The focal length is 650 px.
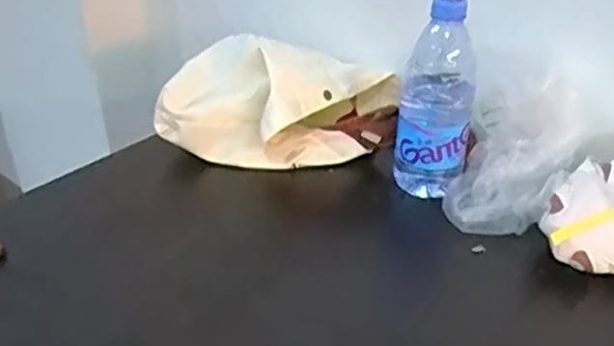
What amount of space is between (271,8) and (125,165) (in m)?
0.41

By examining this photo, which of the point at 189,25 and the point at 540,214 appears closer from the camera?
the point at 540,214

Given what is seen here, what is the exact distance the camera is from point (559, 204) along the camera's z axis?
0.57 meters

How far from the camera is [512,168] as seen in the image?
617 millimetres

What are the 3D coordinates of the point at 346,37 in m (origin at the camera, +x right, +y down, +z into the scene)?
(0.061, -0.212, 1.021)

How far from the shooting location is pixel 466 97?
62.9 cm

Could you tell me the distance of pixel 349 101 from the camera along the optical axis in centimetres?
75.0

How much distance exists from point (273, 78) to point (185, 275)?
222mm

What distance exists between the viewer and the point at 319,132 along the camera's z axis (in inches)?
27.68

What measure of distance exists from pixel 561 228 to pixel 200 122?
36.6cm

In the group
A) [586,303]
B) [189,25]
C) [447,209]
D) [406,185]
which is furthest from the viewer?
[189,25]

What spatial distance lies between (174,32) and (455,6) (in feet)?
1.78

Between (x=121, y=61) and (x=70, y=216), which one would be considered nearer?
(x=70, y=216)

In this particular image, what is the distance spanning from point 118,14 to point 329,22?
0.36 metres

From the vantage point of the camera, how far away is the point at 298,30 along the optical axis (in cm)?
101.7

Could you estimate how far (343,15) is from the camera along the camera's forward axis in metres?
1.01

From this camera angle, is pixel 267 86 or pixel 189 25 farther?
pixel 189 25

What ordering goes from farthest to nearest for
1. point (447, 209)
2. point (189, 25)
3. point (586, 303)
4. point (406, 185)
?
point (189, 25) → point (406, 185) → point (447, 209) → point (586, 303)

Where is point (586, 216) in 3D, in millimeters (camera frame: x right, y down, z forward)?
(233, 36, 544)

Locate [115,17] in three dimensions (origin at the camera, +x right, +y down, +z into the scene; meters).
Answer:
(-0.319, -0.258, 1.085)

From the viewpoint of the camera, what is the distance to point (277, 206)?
688mm

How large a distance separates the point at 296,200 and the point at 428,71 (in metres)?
0.19

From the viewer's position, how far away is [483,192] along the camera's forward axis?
2.045ft
